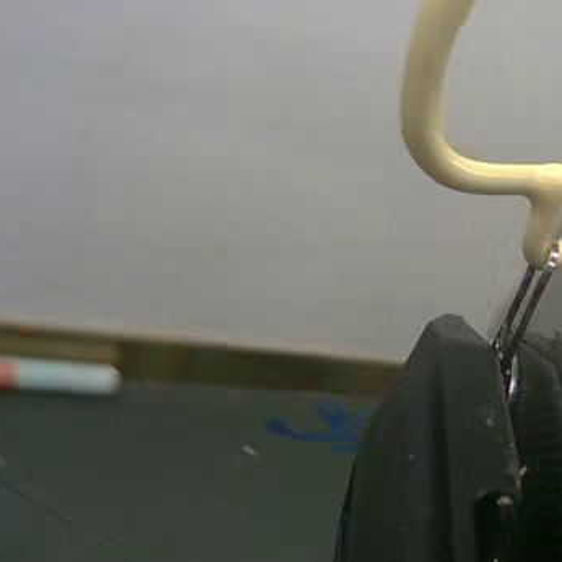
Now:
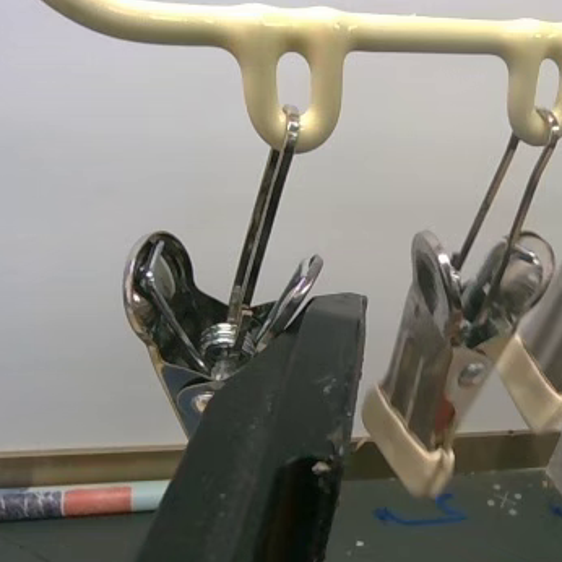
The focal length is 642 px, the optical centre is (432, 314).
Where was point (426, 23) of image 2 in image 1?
moved
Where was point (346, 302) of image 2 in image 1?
moved
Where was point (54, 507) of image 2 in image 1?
out of view
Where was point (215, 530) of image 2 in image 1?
on the gripper
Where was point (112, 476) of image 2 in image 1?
out of view
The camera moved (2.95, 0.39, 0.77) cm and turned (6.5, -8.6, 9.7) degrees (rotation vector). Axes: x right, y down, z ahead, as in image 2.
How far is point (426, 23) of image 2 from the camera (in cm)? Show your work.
Match in image 1: it moved, so can't triangulate
Depth ≈ 14.0 cm
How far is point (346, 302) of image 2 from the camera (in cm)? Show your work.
Match in image 1: it moved, so can't triangulate
Depth ≈ 9.4 cm
